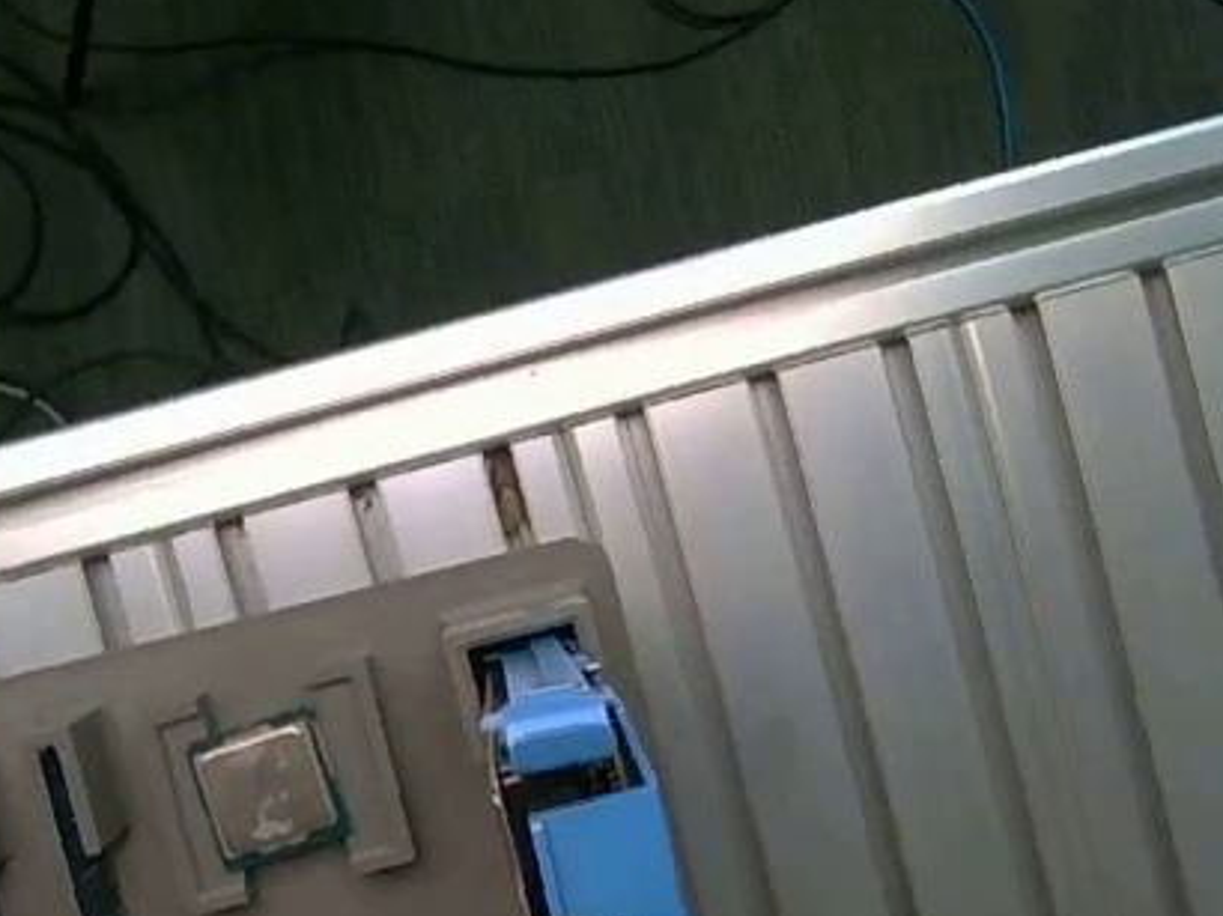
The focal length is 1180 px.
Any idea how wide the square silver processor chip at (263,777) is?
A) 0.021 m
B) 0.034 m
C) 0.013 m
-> B)
